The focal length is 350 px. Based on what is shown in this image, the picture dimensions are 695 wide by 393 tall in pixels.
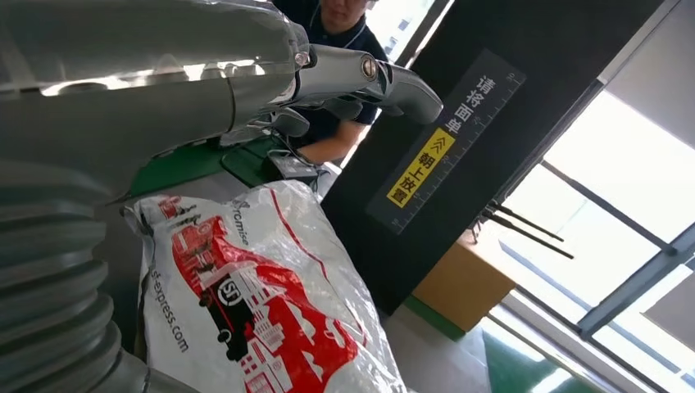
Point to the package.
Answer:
(261,303)

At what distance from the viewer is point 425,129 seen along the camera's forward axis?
1.252 feet
